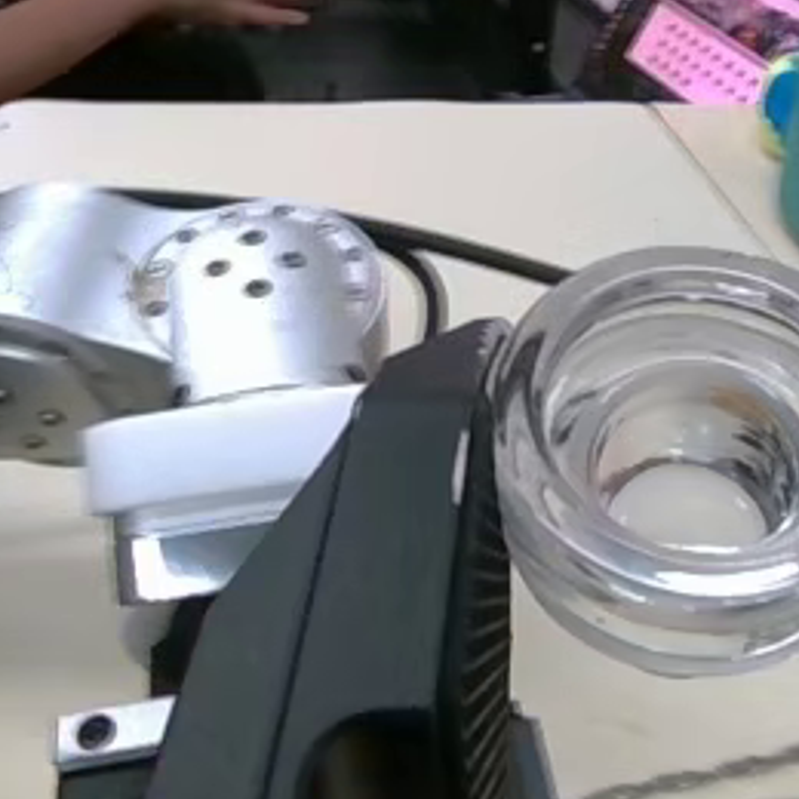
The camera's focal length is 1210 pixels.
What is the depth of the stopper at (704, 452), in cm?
8.8
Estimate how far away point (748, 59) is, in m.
1.233
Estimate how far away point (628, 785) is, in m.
0.346
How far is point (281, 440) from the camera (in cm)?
20.7
